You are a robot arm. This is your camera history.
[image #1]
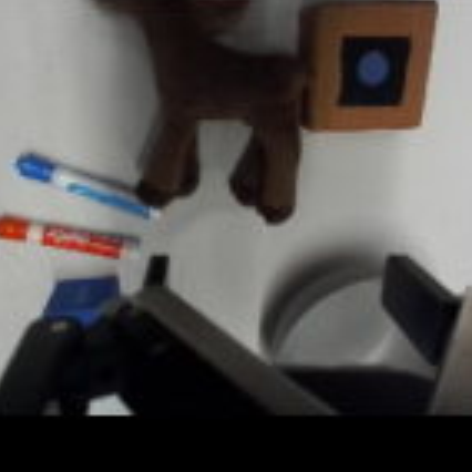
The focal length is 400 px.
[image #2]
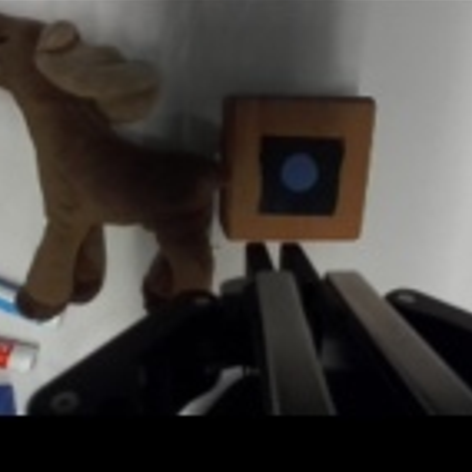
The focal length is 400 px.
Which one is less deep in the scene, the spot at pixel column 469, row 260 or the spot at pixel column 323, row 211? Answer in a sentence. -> Checking the spot at pixel column 469, row 260 against the spot at pixel column 323, row 211, the one with less depth is the spot at pixel column 323, row 211.
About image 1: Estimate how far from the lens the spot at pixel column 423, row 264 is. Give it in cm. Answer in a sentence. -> The spot at pixel column 423, row 264 is at a depth of 41.1 centimetres.
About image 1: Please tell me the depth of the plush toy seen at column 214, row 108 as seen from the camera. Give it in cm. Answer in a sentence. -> The camera sees the plush toy seen at column 214, row 108 at a depth of 27.2 centimetres.
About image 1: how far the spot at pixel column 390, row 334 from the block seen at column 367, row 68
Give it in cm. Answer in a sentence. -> Measured in 3D, the distance from the spot at pixel column 390, row 334 to the block seen at column 367, row 68 is 26.6 centimetres.
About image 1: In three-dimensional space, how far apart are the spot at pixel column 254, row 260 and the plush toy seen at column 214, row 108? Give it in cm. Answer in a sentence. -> The estimated distance from the plush toy seen at column 214, row 108 to the spot at pixel column 254, row 260 is 15.8 centimetres.
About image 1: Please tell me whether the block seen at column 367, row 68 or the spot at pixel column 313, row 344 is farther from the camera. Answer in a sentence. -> Comparing the block seen at column 367, row 68 with the spot at pixel column 313, row 344, the object at greater depth is the spot at pixel column 313, row 344.
